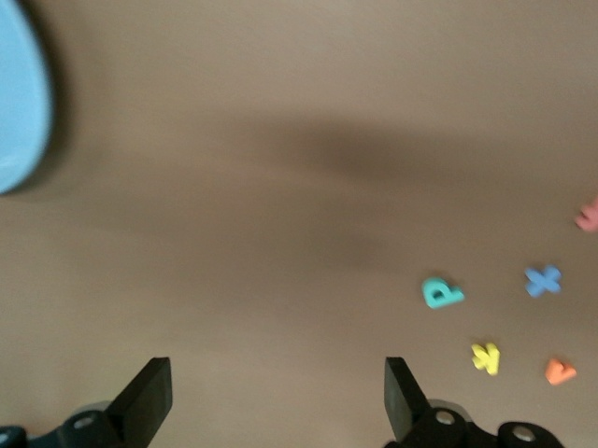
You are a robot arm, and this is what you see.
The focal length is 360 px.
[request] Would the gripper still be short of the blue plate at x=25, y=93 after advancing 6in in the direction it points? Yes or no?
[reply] no
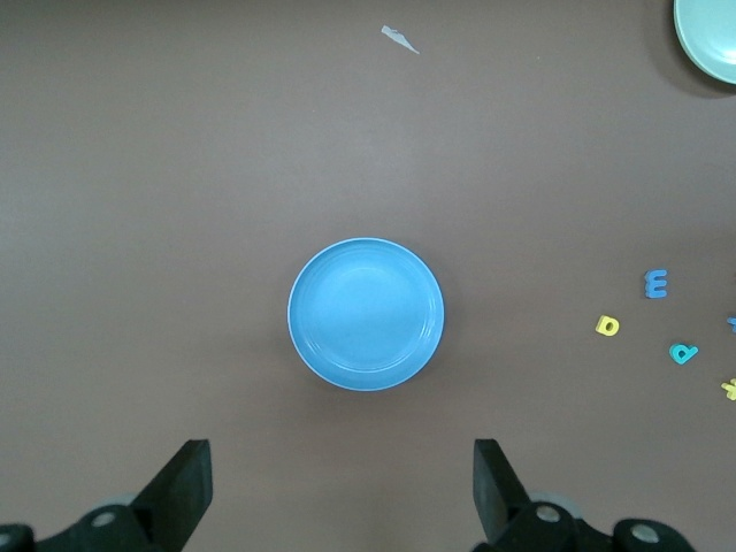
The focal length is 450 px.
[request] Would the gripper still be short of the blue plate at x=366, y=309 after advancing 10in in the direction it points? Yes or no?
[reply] yes
